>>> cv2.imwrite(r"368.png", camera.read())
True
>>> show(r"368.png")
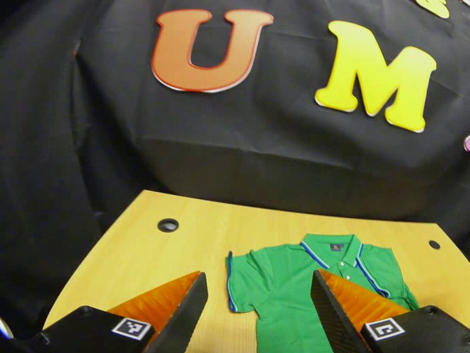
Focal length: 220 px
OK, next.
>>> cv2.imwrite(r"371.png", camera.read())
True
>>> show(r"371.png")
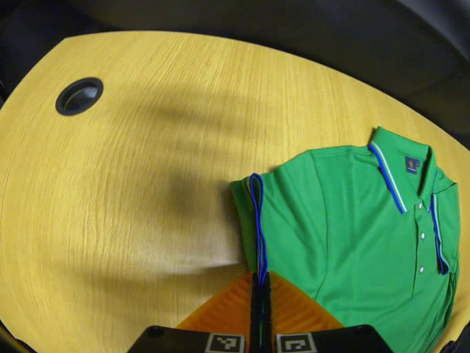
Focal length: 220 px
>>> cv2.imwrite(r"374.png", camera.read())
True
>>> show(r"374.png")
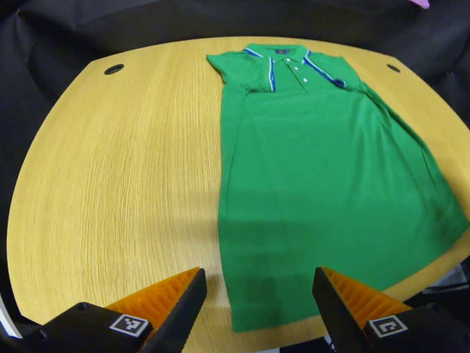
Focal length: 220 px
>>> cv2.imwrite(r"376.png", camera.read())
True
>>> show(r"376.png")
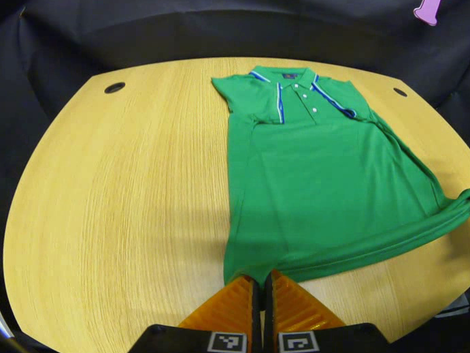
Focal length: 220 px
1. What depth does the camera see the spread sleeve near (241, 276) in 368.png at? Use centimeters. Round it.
Roughly 37 cm.
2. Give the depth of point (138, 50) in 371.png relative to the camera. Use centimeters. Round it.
Estimated at 20 cm.
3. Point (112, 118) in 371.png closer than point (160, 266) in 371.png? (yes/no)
no
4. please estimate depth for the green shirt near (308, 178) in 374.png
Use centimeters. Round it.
The depth is 24 cm.
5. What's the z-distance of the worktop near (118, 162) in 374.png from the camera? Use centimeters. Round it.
26 cm from the camera.
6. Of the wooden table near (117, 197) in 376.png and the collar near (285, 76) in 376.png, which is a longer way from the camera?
The collar, it's more distant.
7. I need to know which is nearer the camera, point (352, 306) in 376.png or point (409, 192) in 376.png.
Should be point (352, 306) in 376.png.
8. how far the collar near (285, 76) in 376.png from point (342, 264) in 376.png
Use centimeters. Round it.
They're about 47 cm apart.
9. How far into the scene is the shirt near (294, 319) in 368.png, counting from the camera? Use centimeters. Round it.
27 cm, roughly.
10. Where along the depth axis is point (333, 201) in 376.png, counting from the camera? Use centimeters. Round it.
Roughly 24 cm.
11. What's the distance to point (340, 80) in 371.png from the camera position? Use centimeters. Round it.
It's about 25 cm away.
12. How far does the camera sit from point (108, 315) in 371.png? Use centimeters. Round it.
Estimated at 11 cm.
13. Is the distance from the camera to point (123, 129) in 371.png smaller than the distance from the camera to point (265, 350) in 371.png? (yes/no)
no
